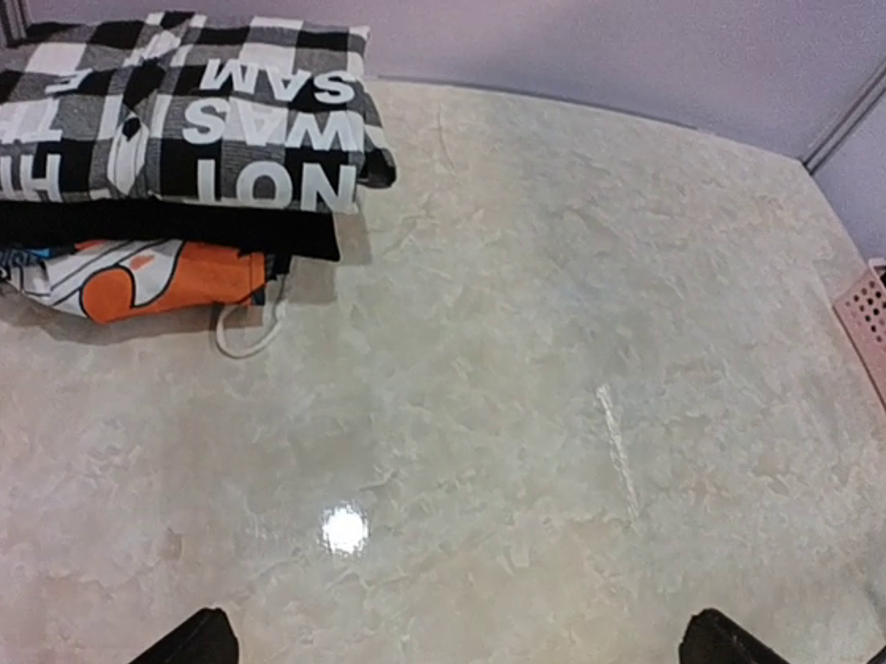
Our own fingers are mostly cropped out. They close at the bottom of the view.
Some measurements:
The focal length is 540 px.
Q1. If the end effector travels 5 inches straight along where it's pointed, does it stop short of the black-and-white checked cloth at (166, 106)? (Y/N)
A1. Y.

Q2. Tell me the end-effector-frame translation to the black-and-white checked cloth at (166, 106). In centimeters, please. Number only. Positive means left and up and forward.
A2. [17.6, 12.0, 24.6]

